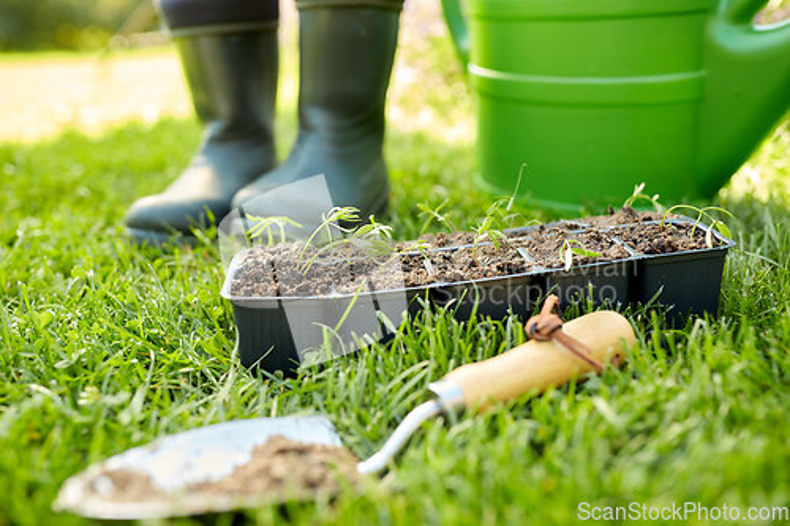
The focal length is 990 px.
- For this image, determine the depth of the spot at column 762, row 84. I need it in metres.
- 0.803 metres
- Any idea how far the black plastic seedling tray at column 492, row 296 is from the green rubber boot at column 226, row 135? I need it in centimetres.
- 39.9 centimetres
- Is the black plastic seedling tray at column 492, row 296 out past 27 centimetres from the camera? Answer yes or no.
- Yes
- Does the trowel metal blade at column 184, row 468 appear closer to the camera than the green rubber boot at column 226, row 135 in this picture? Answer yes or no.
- Yes
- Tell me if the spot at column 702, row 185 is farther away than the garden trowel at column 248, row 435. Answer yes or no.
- Yes
